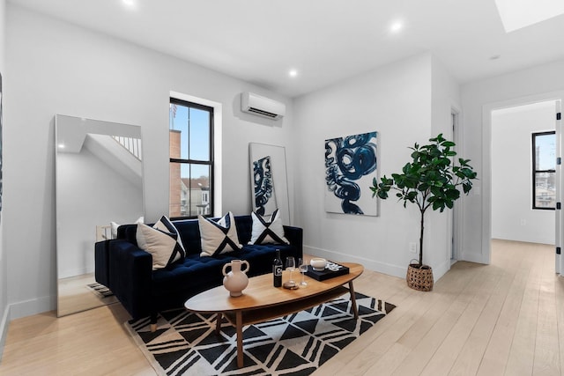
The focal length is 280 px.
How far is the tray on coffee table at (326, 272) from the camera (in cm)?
241.4
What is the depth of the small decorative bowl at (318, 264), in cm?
245.5
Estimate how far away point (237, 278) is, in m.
1.998
